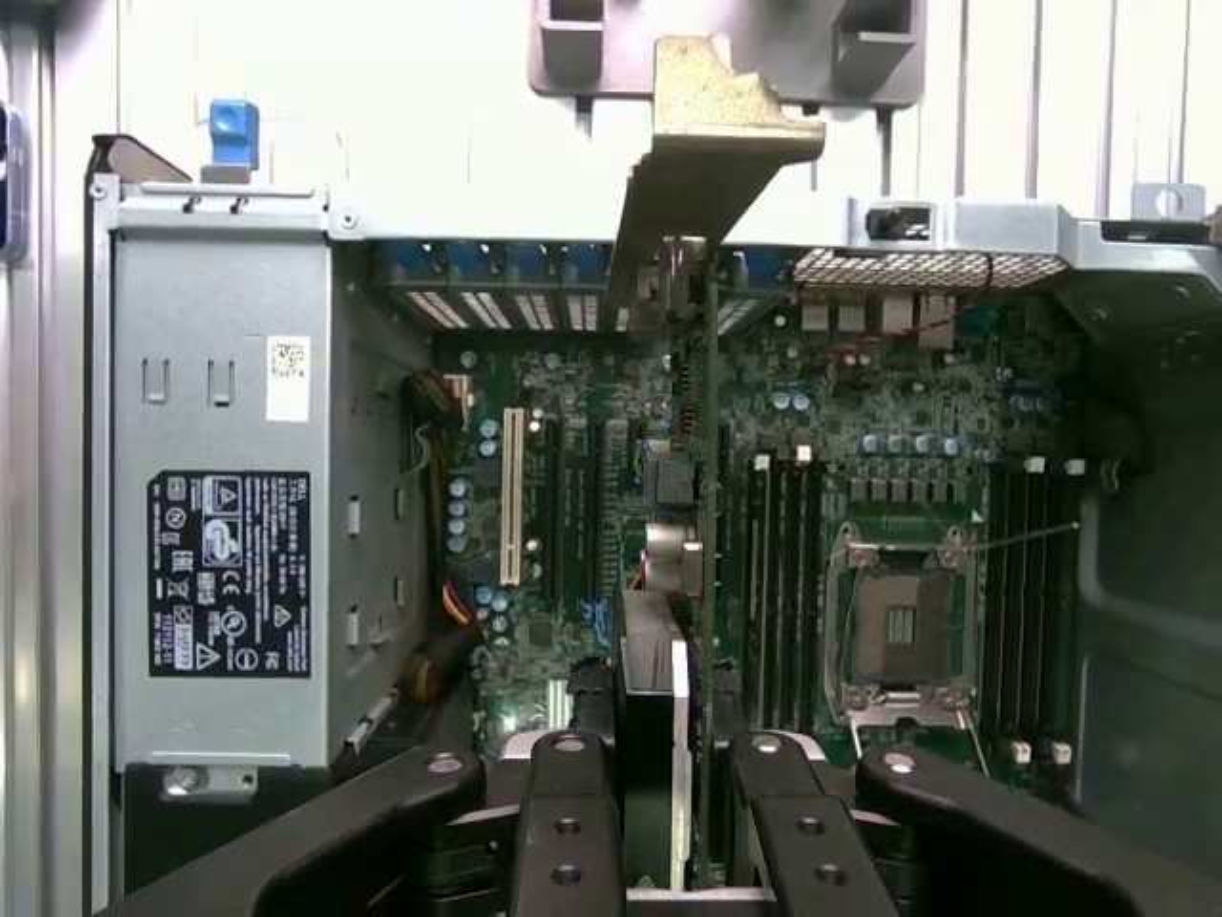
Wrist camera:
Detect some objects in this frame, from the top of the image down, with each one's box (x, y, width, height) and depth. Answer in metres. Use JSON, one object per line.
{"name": "gray plastic bracket", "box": [1130, 181, 77, 41], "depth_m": 0.244}
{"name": "green motherboard", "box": [435, 298, 644, 487], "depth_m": 0.378}

